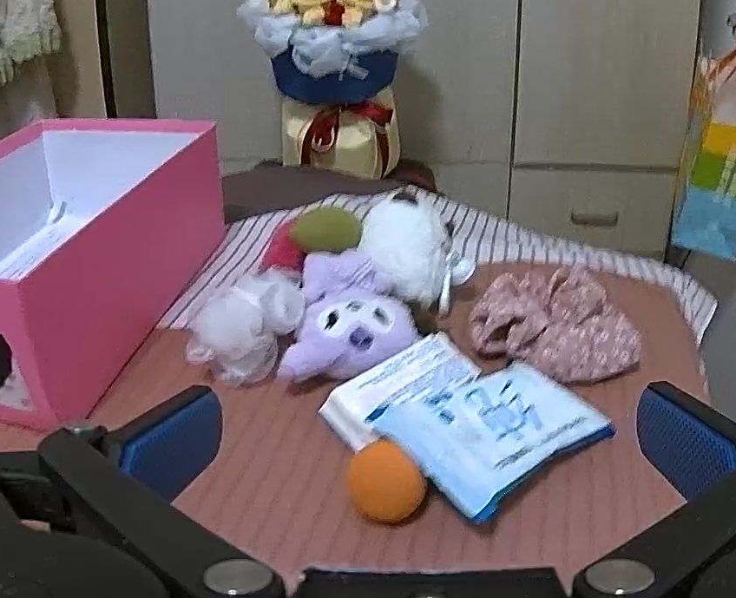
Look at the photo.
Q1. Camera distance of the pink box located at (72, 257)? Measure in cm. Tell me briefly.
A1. Measured from the camera, the pink box located at (72, 257) is 35.1 centimeters away.

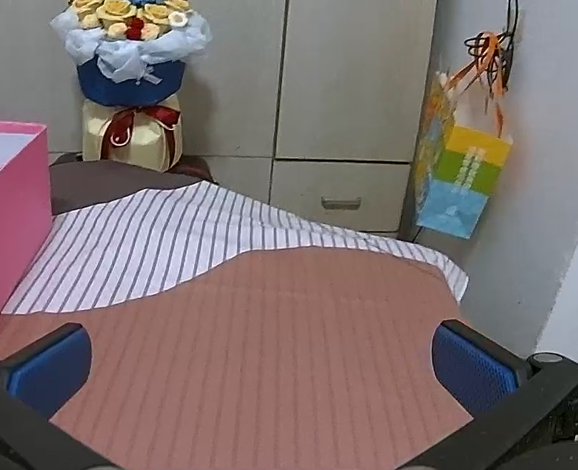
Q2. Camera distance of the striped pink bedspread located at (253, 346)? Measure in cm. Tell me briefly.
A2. Measured from the camera, the striped pink bedspread located at (253, 346) is 39.7 centimeters away.

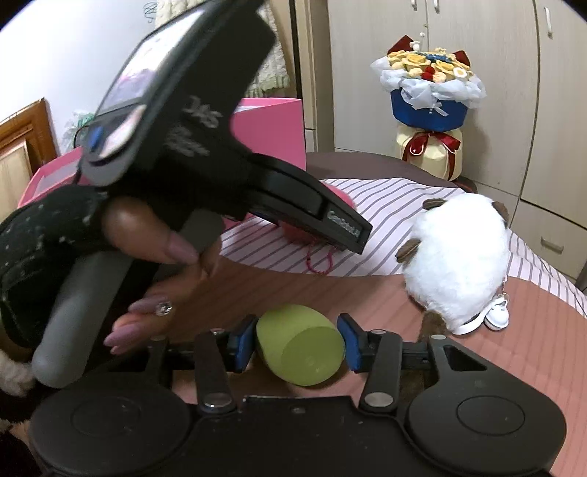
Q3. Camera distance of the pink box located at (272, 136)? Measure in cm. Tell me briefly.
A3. Measured from the camera, the pink box located at (272, 136) is 25.4 centimeters away.

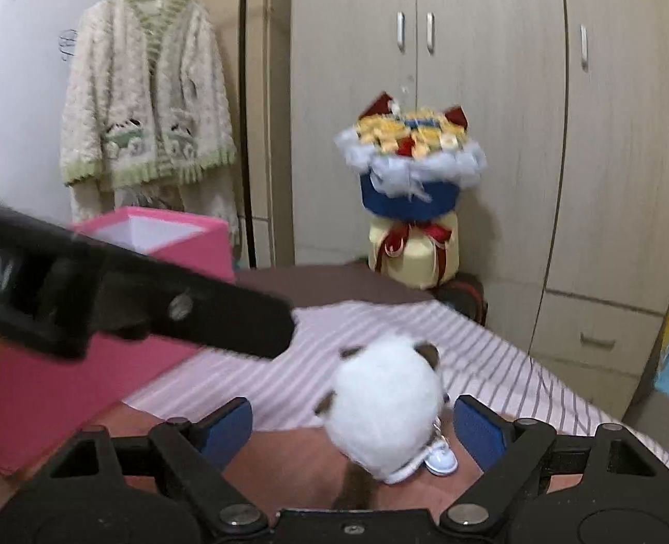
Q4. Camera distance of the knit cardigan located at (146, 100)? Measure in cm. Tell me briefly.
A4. Measured from the camera, the knit cardigan located at (146, 100) is 94.7 centimeters away.

